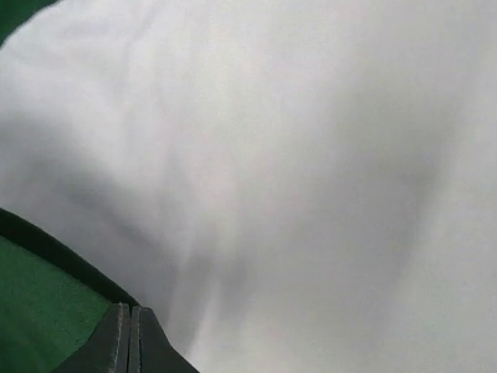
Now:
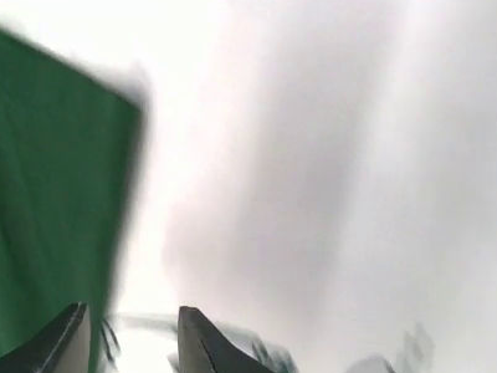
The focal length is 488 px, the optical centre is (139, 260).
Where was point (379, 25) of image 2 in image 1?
out of view
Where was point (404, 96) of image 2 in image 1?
out of view
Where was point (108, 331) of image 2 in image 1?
out of view
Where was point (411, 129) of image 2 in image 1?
out of view
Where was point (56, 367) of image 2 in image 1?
on the gripper
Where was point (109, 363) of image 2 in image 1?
out of view
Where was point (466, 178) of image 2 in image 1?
out of view
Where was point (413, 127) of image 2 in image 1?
out of view
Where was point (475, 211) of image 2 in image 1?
out of view
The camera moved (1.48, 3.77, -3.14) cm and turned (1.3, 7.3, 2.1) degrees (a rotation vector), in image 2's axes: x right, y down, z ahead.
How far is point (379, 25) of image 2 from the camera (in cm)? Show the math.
Match in image 1: out of view, so can't triangulate
Depth by eye ≈ 14.5 cm
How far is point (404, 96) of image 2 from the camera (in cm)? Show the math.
Match in image 1: out of view, so can't triangulate
Depth by eye ≈ 14.5 cm
